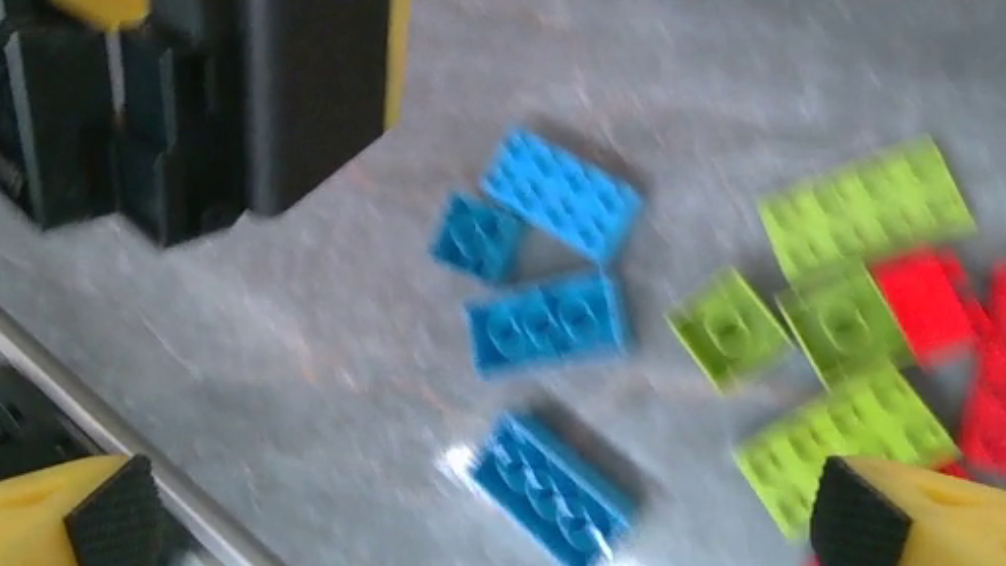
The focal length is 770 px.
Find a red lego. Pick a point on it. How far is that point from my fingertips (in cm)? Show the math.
Where the fingertips would meet: pixel (484, 490), depth ~ 9.3 cm
Red lego: pixel (934, 307), depth ~ 24.3 cm
Forward = object depth - fingertip depth = 24.3 - 9.3 = 15.0 cm
Right of the fingertips ~ 14.4 cm
Down from the fingertips ~ -0.2 cm
Total distance = sqrt(forward**2 + right**2 + down**2) = sqrt(15.0**2 + 14.4**2 + (-0.2)**2) = 20.8 cm
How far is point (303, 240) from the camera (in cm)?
39.7
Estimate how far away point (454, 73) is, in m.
0.370
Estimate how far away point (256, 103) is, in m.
0.153
